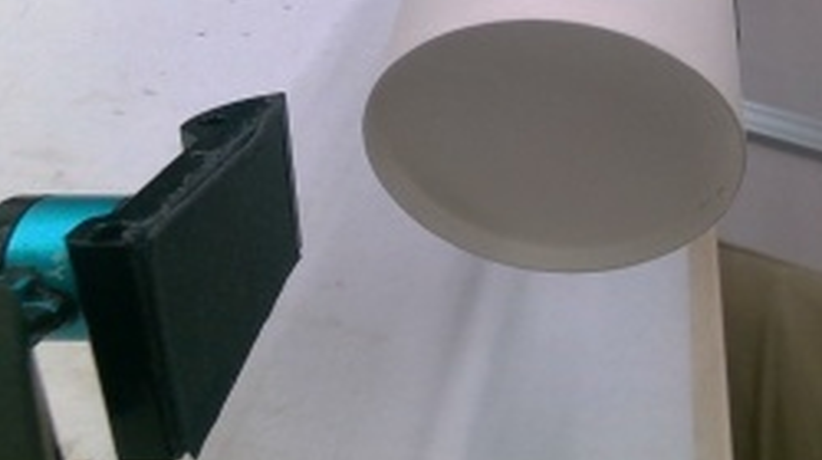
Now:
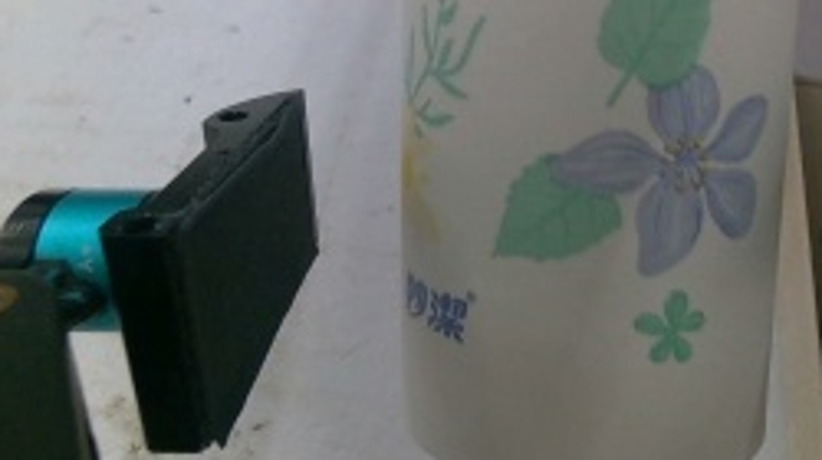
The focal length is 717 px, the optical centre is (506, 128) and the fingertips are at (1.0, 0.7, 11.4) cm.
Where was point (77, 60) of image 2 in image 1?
[66, 124]
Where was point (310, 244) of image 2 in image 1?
[293, 250]
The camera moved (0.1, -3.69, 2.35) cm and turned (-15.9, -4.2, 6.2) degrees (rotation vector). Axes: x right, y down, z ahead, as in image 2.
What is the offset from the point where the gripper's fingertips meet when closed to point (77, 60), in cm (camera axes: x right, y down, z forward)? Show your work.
In image 1: (66, 124)
Lens distortion: small
Corrected for the turn = (66, 124) rotated by (15.9, 4.2, -6.2) degrees = (115, -30)
Parallax in y = -30 − 60 = -90 px
Pixels from centre = -30 − 128 = -158 px
Depth = (focal length × move down − pixels from centre × move ahead) / parallax = (717 × (-3.69) − (-158) × 2.35) / (-90) = (-2645.73 − (-371.3)) / (-90) = -2274.43 / (-90) = 25.3 cm
Right of the camera ≈ -15.3 cm
Down from the camera ≈ -2.4 cm
From the fingertips = (right, down, depth) − fingertips = (-15.3, -2.4, 25.3) − (1.0, 0.7, 11.4) = (-16.3, -3.1, 13.9) cm
Would the fingertips close on that exact spot? no
